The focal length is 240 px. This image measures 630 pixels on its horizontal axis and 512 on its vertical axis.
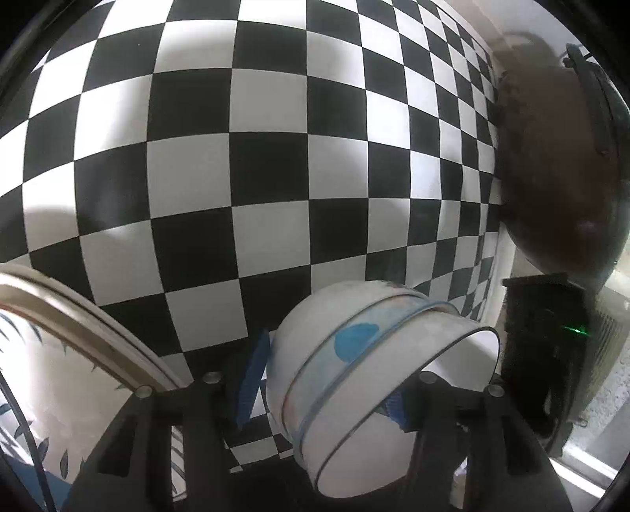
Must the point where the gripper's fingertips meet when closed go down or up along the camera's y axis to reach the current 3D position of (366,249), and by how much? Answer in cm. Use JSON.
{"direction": "up", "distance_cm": 4.7}

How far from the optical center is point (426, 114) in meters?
0.159

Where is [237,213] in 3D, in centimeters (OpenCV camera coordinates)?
(-4.1, -2.8, 11.7)

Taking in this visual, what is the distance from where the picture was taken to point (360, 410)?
0.216 ft

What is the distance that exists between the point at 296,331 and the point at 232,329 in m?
0.046

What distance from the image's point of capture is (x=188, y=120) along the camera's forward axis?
8.9 centimetres

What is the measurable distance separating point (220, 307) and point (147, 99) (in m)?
0.121

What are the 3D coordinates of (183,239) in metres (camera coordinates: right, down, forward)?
(-0.067, -0.014, 0.107)

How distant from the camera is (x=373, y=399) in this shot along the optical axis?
0.066m

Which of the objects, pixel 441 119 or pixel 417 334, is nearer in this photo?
pixel 417 334

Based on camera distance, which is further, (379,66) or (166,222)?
(379,66)

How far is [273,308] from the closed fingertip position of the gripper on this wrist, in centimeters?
3.1

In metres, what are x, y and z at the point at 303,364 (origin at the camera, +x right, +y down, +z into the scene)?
(-0.006, 0.040, 0.094)

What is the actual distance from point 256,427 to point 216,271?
140mm

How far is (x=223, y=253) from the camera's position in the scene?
0.391 feet

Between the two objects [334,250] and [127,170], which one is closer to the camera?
[127,170]

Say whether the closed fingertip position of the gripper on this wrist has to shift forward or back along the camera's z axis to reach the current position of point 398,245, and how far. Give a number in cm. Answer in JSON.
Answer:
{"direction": "forward", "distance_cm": 5.0}

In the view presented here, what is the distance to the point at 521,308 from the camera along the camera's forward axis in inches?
5.14

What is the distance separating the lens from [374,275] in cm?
17.6

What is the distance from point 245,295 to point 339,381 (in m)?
0.077

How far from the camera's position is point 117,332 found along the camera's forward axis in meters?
0.067

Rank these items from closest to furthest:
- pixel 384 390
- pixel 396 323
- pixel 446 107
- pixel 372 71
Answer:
pixel 384 390 → pixel 396 323 → pixel 372 71 → pixel 446 107

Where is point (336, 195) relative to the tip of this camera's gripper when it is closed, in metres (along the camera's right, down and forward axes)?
(0.012, -0.079, 0.011)

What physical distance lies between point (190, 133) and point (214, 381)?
0.112 metres

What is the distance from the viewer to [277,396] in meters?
0.098

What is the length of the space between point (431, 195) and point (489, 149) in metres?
0.158

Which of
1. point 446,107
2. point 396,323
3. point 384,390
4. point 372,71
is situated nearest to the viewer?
point 384,390
